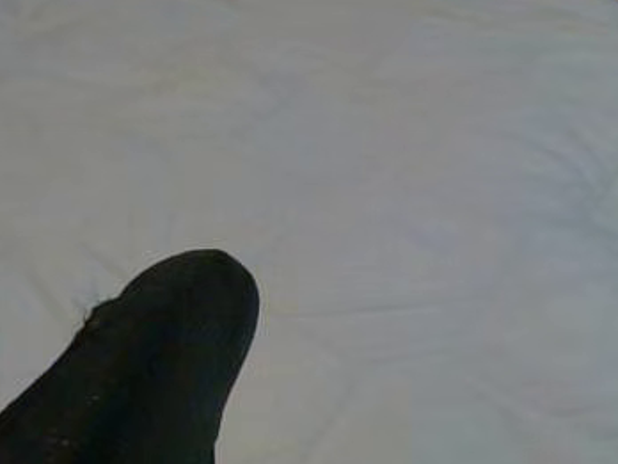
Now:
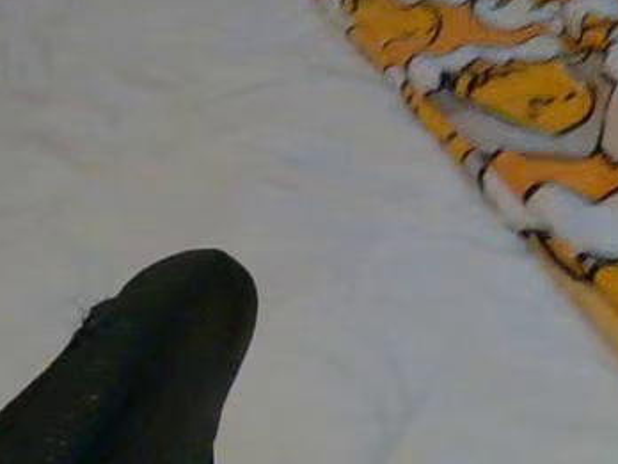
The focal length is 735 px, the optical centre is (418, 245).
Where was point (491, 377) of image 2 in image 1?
out of view
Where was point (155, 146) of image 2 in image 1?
out of view
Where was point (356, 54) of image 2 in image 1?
out of view
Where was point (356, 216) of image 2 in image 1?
[512, 28]
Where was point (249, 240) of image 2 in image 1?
[416, 52]
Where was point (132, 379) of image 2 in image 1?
on the gripper
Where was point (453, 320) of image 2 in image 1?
out of view
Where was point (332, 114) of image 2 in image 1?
out of view
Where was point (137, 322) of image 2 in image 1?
on the gripper
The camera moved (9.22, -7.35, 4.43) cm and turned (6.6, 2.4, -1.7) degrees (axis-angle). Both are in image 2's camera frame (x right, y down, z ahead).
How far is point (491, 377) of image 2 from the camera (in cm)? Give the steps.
Same point in image 1: out of view, so can't triangulate
Depth ~ 37.5 cm
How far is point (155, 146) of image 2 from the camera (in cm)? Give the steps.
Same point in image 1: out of view, so can't triangulate
Depth ~ 60.4 cm
